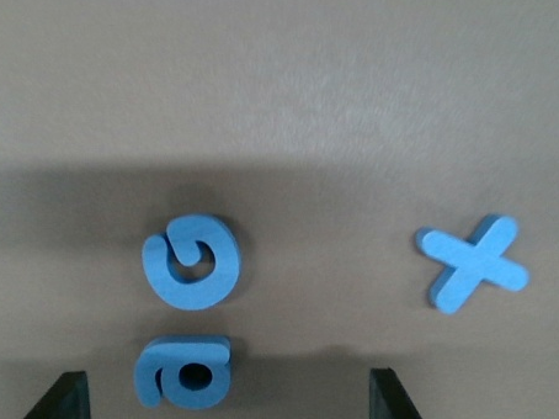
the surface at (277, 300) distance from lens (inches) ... 6.5
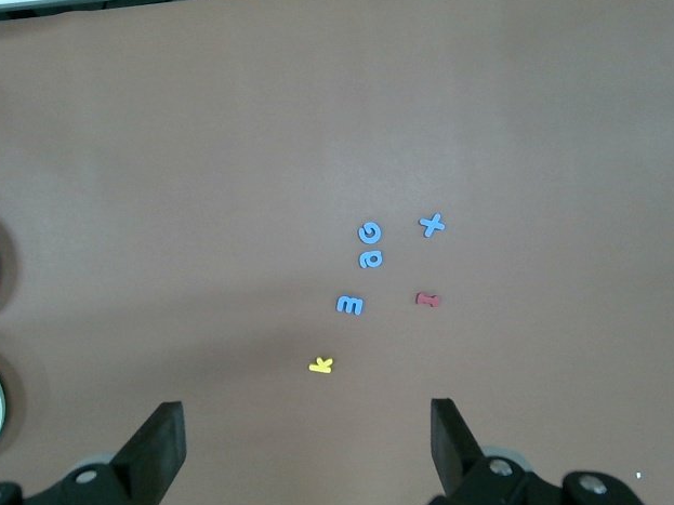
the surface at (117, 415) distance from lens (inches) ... 25.1
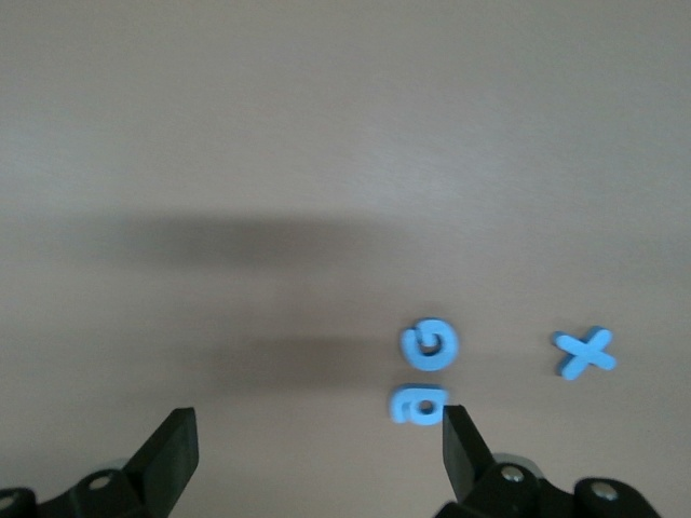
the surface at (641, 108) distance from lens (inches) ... 9.3
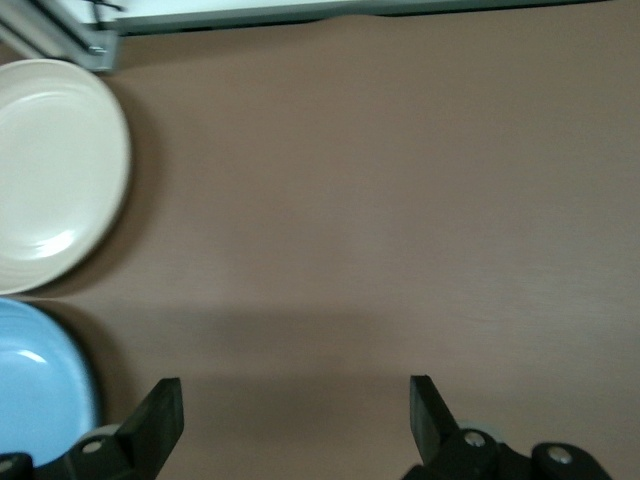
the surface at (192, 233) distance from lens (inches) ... 11.8
